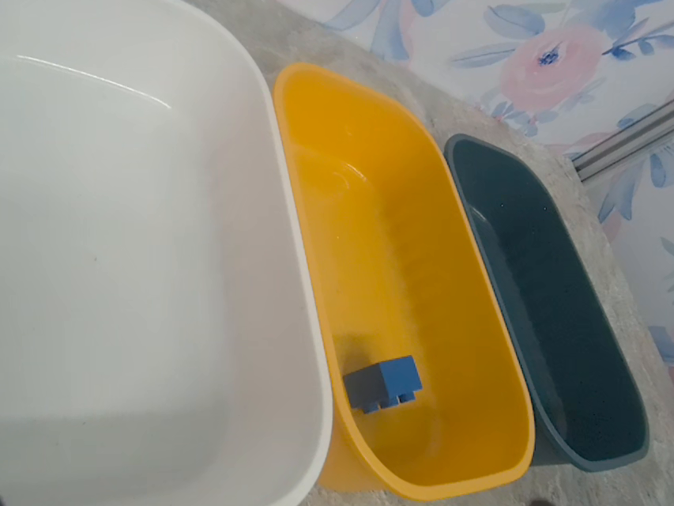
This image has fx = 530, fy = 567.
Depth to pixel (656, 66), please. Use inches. 29.2
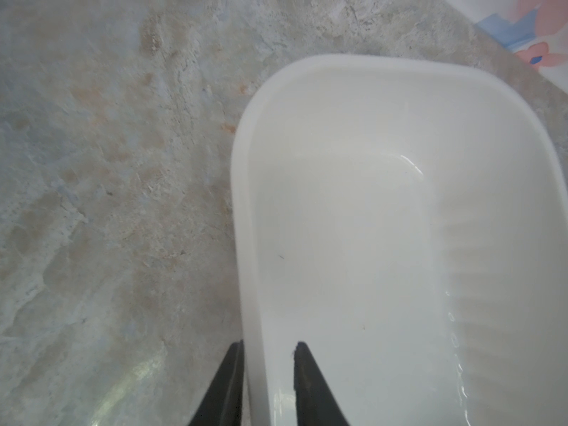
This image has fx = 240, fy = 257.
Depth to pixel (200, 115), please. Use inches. 5.8
